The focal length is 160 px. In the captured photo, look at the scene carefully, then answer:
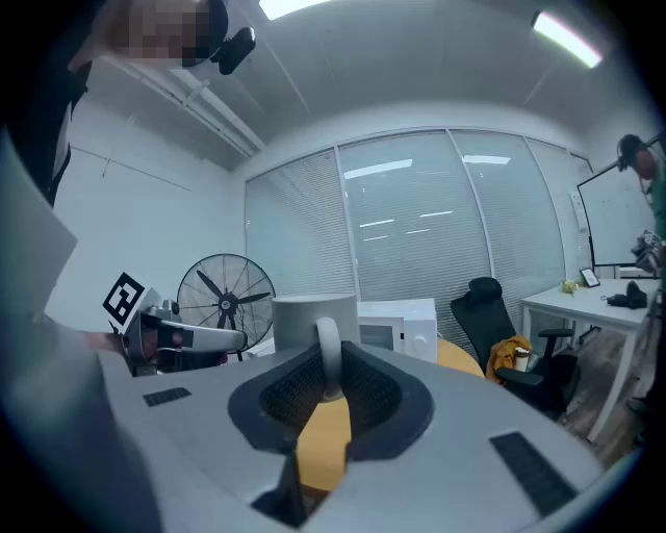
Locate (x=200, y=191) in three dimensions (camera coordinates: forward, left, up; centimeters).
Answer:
(125.1, 139.5, 78.2)

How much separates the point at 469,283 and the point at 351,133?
1655mm

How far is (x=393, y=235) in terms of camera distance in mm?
1148

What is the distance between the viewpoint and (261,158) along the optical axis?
154.6cm

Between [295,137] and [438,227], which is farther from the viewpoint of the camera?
[295,137]

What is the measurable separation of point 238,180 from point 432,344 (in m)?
2.279

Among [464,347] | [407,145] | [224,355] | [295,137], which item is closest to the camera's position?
[224,355]

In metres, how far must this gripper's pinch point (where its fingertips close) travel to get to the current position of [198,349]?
0.147

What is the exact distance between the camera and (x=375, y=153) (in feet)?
3.984

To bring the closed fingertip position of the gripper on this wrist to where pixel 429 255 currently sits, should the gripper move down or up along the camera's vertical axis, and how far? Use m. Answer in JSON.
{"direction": "up", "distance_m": 0.131}

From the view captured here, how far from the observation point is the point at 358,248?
121.8 cm

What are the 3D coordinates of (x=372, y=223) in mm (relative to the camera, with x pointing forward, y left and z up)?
(1198, -299, 337)

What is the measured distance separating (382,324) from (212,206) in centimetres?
190.8

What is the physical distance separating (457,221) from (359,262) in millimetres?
849

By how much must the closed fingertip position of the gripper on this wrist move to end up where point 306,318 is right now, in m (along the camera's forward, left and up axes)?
(0.008, 0.014, 0.014)

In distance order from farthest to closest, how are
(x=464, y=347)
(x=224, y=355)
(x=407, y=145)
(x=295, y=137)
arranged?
(x=295, y=137) > (x=407, y=145) > (x=464, y=347) > (x=224, y=355)

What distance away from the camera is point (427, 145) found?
1088 millimetres

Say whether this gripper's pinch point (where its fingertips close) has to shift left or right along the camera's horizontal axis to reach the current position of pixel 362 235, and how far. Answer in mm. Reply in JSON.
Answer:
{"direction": "right", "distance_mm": 231}

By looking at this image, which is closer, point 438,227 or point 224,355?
point 224,355

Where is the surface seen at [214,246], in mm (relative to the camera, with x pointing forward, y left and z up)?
(1372, 1215, 202)

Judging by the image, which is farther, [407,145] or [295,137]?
[295,137]

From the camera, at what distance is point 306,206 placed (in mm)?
1362

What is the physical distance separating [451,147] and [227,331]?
1.870m

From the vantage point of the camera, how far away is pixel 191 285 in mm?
923

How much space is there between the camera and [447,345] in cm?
63.5

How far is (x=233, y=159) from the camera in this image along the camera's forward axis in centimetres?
167.4

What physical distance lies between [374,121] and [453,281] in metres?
1.662
